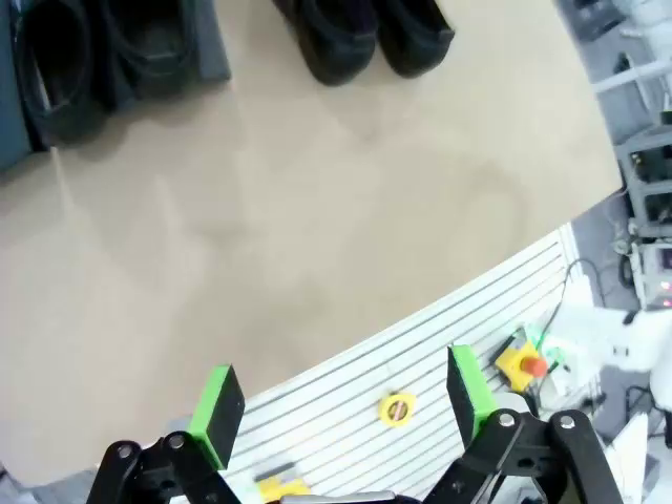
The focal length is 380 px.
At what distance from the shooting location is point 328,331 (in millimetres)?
450

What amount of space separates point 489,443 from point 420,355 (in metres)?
0.584

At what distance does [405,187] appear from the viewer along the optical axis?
478 millimetres

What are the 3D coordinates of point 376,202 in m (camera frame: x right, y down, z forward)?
(0.046, -0.069, 0.465)

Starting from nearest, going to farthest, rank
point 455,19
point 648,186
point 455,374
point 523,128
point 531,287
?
point 455,374 < point 455,19 < point 523,128 < point 531,287 < point 648,186

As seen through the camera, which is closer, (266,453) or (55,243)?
(55,243)

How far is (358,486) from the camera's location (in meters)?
0.613

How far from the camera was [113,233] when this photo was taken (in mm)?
370

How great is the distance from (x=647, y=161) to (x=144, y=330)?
8.688 ft

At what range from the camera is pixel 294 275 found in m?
0.436

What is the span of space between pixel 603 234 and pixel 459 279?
6.421 ft

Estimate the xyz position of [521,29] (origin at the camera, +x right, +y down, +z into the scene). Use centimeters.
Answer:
(33.0, -41.2, 54.7)

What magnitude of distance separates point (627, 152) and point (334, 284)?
232.1cm

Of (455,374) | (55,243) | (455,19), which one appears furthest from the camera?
(455,19)

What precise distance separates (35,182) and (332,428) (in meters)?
0.572

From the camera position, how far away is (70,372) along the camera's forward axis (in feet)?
1.154

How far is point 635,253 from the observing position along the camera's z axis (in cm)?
197.2

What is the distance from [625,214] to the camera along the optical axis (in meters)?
1.952

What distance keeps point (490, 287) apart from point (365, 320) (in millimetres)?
340

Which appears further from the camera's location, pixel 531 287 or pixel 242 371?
pixel 531 287

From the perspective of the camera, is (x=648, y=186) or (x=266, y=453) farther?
(x=648, y=186)

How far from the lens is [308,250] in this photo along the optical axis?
1.443 ft

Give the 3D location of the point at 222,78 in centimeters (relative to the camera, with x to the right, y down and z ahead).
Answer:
(-11.9, -18.3, 34.7)
